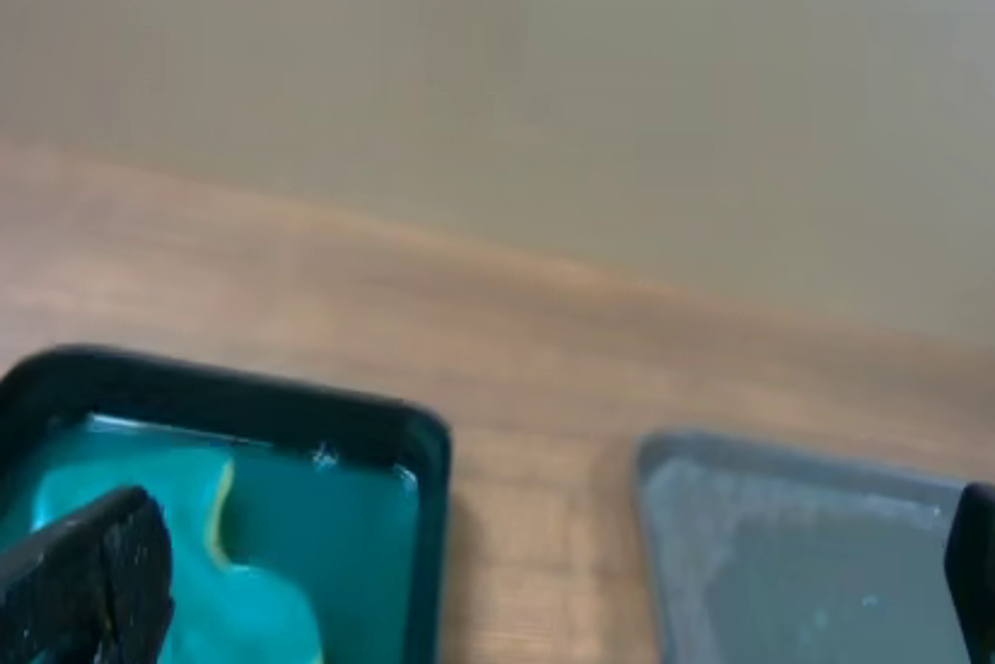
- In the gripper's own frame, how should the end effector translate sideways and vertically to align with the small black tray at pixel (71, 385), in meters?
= 0.211 to the left / 0.128 down
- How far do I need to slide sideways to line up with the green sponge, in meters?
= 0.102 to the left
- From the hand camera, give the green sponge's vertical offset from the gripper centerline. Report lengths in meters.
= 0.152 down
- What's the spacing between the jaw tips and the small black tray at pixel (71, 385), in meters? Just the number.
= 0.321
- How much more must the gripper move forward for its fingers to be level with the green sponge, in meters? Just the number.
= 0.101
